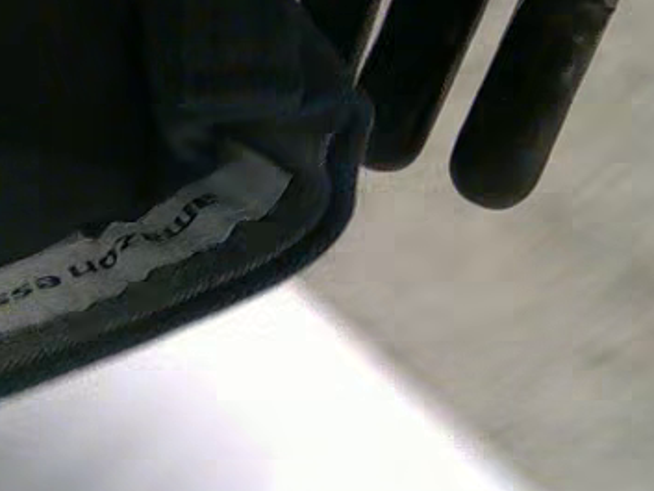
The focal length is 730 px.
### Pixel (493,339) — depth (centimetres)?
Approx. 52.8 centimeters

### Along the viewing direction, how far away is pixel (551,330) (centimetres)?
Approx. 51.6 centimeters

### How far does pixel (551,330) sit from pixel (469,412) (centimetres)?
Approx. 8.1 centimeters

